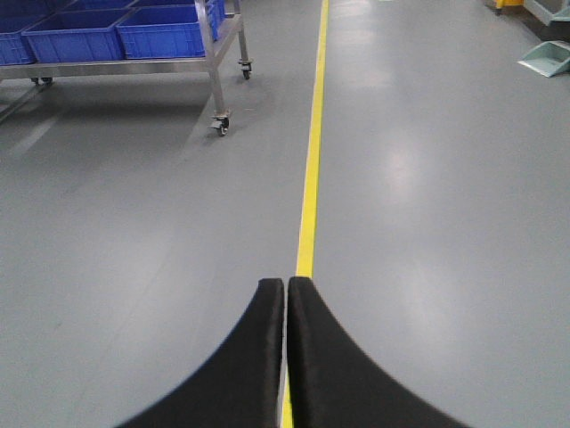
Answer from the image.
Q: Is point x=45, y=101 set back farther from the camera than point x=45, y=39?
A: Yes.
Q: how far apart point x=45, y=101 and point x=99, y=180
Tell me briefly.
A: Best guess: 3.7 ft.
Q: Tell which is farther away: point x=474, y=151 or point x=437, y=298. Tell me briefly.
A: I think point x=474, y=151.
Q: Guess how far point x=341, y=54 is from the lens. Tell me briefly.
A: Maybe 10.0 ft.
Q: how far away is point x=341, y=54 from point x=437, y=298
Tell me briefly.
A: It comes to 7.0 ft.
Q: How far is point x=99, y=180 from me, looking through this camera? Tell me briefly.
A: Approximately 6.7 ft.
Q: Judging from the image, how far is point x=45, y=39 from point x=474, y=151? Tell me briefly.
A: About 6.9 ft.
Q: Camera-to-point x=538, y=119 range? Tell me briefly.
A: It's about 7.1 ft away.
